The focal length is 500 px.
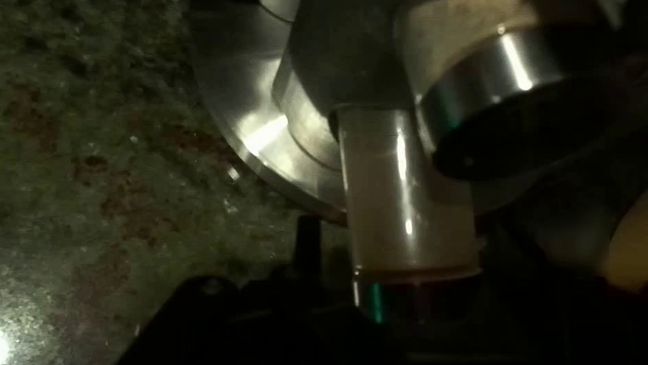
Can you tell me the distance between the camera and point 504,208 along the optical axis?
0.831ft

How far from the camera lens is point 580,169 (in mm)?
277

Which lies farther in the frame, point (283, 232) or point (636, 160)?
point (636, 160)

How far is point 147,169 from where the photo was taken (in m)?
0.221

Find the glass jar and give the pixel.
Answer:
[407, 199]

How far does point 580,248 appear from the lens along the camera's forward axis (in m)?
0.260

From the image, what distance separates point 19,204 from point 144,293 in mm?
63

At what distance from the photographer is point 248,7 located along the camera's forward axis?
0.717ft

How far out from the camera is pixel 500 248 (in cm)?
15.7

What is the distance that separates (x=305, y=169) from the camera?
0.212 meters

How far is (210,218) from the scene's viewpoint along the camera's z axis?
22.2 cm

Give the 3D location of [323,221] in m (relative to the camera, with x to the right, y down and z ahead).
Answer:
(0.000, 0.018, 0.233)

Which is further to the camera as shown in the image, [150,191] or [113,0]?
[113,0]

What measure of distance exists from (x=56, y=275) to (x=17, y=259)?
1.6cm

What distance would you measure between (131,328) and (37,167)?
0.078 meters

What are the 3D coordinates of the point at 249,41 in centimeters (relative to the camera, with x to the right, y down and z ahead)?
(-3.2, -6.1, 21.8)

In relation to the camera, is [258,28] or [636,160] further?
[636,160]

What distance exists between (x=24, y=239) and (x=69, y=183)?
1.11 inches
